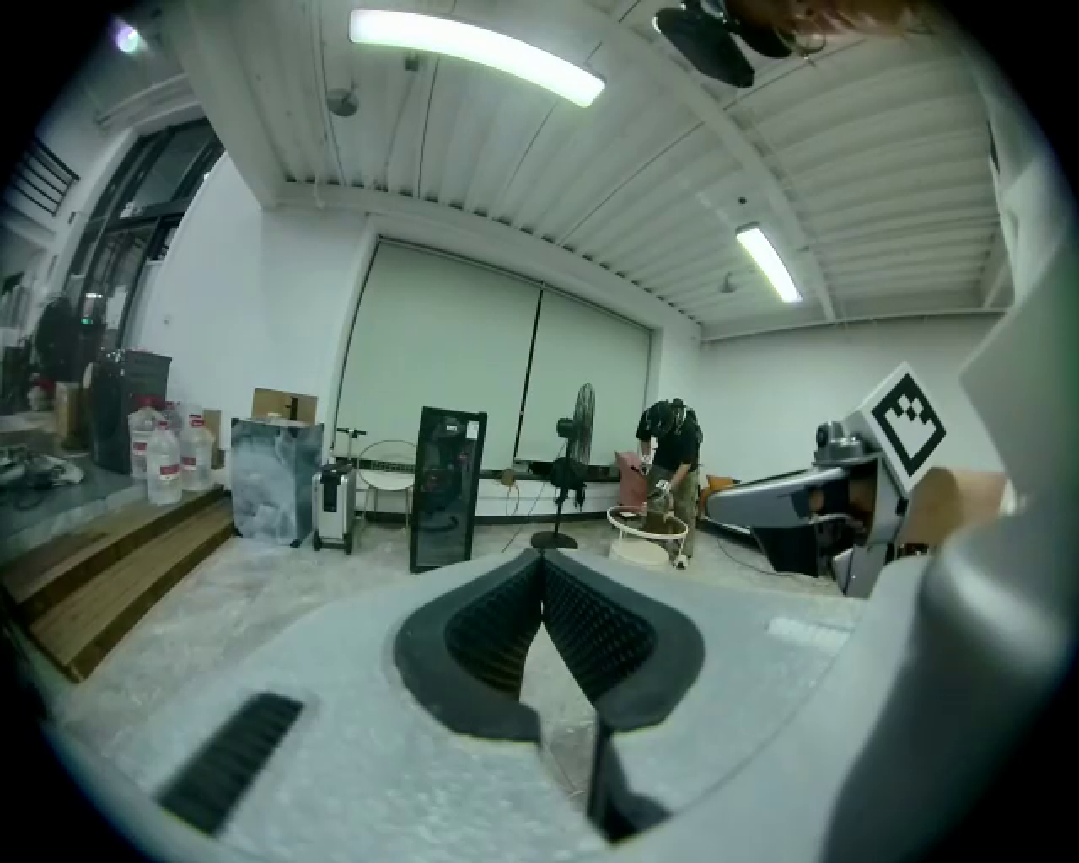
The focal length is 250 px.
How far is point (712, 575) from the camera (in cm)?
167.5
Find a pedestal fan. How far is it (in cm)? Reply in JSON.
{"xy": [580, 454], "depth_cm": 215.9}
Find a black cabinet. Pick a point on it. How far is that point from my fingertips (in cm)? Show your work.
Where the fingertips would meet: pixel (556, 540), depth ≈ 11.0 cm
Black cabinet: pixel (447, 491), depth ≈ 146.5 cm
Forward = object depth − fingertip depth = 146.5 − 11.0 = 135.5 cm
Right of the fingertips ≈ -56.5 cm
Down from the fingertips ≈ 35.9 cm
Distance = √(forward² + right² + down²) = √(135.5² + (-56.5)² + 35.9²) = 151.1 cm
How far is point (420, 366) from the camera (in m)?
2.256
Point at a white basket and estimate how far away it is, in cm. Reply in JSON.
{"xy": [649, 536], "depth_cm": 148.4}
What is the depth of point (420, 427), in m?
1.382
